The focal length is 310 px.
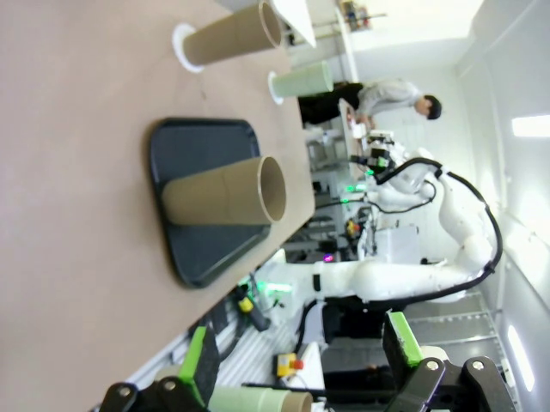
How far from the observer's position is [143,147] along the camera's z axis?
39.4 cm

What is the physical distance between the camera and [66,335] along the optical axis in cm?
25.7

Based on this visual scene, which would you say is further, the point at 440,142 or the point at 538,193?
the point at 440,142

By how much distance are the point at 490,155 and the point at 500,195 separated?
60.9 cm

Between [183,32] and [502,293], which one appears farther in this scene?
[502,293]

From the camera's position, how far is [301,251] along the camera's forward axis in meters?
2.639

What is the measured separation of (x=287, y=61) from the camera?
989mm

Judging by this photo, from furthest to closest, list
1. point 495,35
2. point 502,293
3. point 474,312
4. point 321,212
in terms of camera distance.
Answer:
point 474,312 → point 502,293 → point 495,35 → point 321,212

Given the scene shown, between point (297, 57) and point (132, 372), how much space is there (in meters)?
3.877

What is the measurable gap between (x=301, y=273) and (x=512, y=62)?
3.615m

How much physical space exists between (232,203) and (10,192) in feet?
0.806

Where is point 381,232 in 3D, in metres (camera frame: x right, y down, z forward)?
(0.842, 0.168, 2.397)

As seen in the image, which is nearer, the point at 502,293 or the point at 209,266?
the point at 209,266

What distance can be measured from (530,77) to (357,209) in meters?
2.490

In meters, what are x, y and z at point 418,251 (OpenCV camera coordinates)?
(1.150, 0.322, 2.334)

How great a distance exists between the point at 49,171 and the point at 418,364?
0.342 metres

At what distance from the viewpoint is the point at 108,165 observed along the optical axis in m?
0.337

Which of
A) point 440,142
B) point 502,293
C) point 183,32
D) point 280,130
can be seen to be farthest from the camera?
point 440,142

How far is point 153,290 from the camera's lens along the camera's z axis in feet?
1.272

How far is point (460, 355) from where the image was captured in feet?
10.452

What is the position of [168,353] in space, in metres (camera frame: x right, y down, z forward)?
(-0.220, 0.294, 0.576)

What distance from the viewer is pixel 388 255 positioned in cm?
230.8

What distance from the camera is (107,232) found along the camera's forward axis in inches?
12.99
